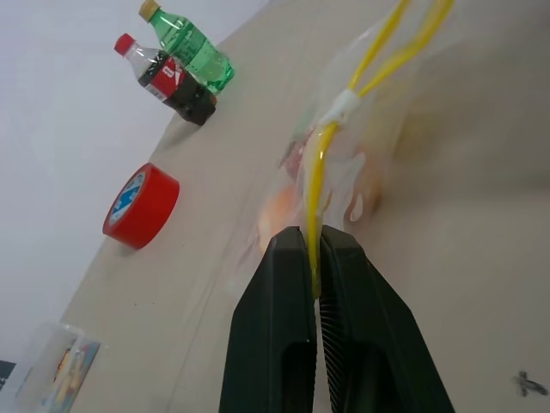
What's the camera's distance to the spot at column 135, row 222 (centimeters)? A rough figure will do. About 41 centimeters.
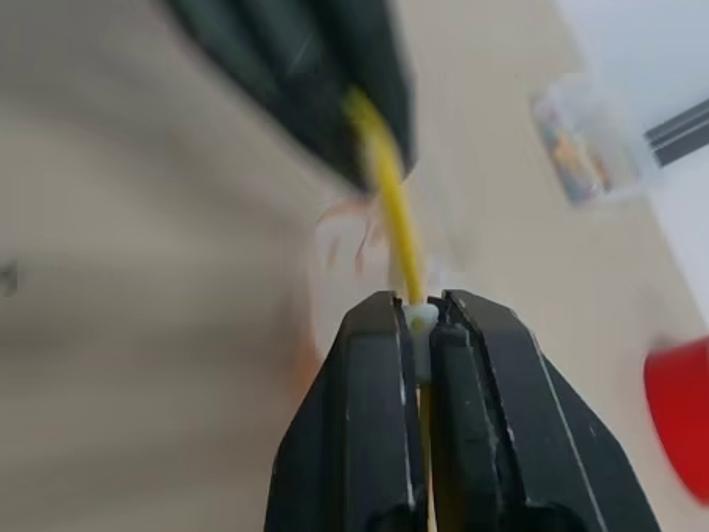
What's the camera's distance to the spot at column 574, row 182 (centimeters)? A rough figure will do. About 45 centimeters.
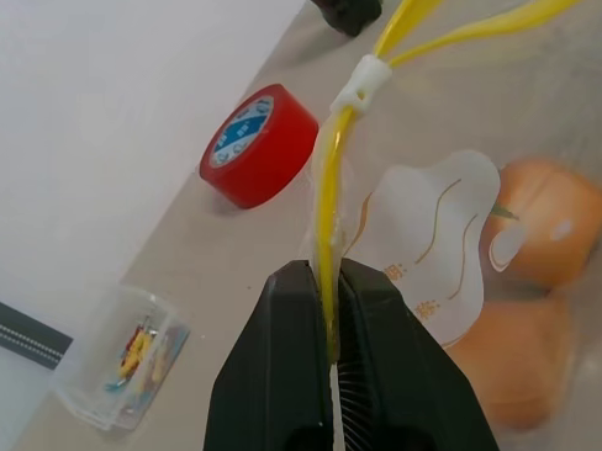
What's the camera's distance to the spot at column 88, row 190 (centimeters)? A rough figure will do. About 69 centimeters.
